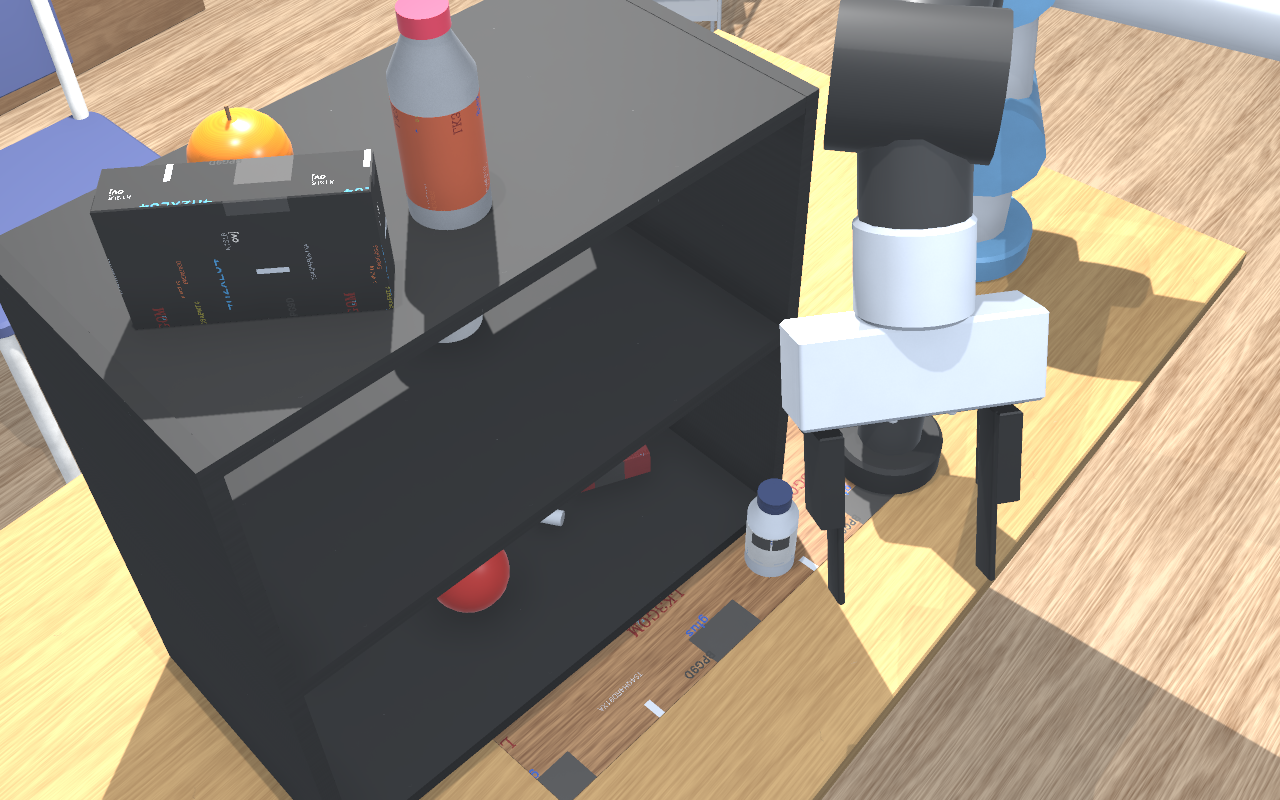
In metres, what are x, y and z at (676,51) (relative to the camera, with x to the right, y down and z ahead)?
(0.026, -0.249, 0.978)

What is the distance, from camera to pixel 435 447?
1016 mm

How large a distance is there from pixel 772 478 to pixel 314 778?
0.453 meters

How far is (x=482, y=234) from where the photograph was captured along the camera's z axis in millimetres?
841

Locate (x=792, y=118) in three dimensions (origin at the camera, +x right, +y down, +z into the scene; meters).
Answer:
(0.105, -0.193, 0.939)

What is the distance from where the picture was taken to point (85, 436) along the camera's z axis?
90.0 centimetres

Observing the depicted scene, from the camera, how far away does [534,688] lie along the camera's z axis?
112.8 cm

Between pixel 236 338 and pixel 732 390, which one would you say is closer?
pixel 236 338

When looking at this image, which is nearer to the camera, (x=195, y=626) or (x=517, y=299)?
(x=195, y=626)

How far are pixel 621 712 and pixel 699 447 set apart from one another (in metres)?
0.284

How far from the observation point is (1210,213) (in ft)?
9.672

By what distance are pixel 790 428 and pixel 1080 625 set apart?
1112mm

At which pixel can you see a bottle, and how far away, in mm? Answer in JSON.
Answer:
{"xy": [438, 119], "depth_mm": 785}

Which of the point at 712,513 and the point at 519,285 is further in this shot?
the point at 712,513

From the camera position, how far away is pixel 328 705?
3.673ft

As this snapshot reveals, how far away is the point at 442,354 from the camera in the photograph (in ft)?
3.556

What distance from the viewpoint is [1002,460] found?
0.767 metres

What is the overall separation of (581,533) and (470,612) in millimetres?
131
